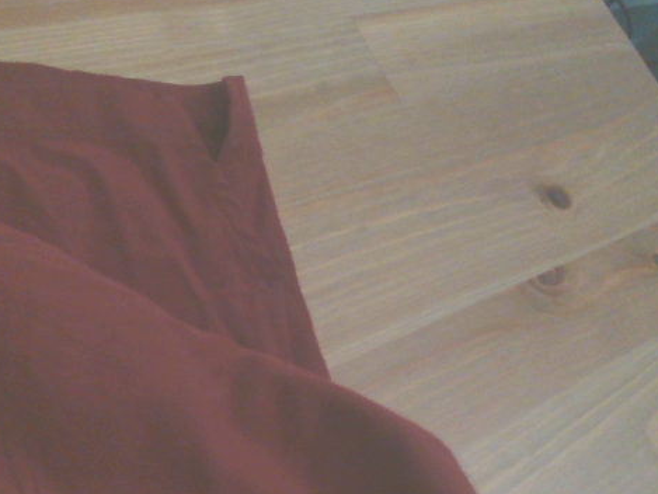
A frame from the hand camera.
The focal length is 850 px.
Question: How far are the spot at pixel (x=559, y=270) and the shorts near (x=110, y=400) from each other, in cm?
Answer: Around 21.9 centimeters, point to point.

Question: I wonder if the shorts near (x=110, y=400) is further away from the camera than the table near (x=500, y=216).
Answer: no

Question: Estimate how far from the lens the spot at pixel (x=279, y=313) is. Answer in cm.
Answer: It's about 29.6 centimeters away.

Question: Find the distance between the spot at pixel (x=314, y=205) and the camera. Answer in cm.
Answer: The camera is 33.1 centimeters from the spot at pixel (x=314, y=205).

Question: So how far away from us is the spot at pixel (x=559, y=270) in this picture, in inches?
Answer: About 15.0 inches from the camera.

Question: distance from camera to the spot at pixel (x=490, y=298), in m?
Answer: The depth is 0.353 meters.

